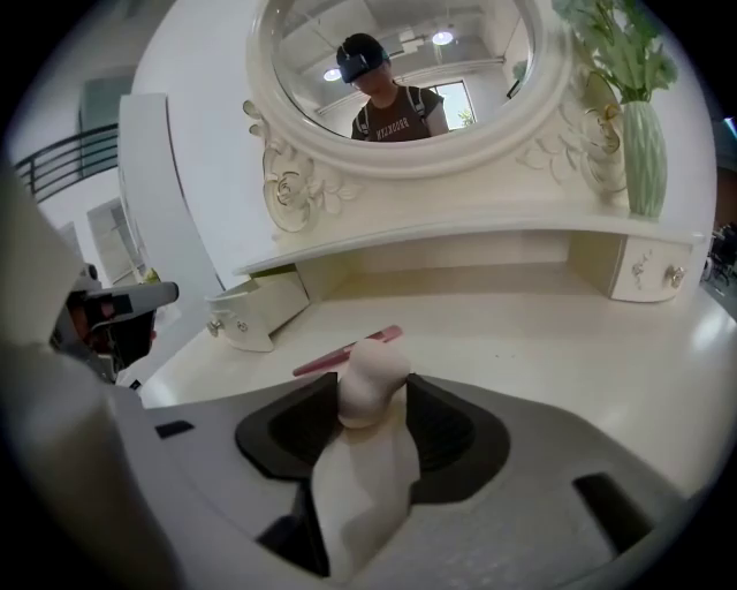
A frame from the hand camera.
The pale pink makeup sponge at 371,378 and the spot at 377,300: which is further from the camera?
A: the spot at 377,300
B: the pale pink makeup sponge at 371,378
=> A
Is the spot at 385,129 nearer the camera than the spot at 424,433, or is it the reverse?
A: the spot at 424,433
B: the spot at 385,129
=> A
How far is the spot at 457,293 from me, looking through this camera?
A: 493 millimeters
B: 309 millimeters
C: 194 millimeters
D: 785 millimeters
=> C
